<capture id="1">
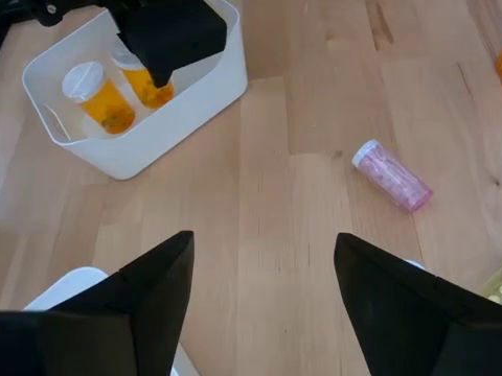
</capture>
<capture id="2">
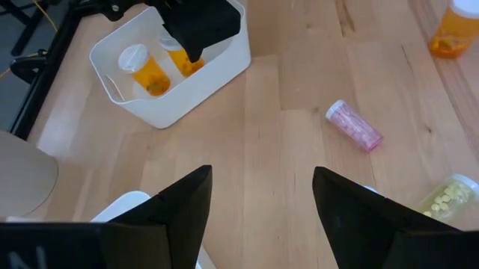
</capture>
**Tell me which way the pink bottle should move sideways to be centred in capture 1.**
left

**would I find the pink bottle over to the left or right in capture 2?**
right

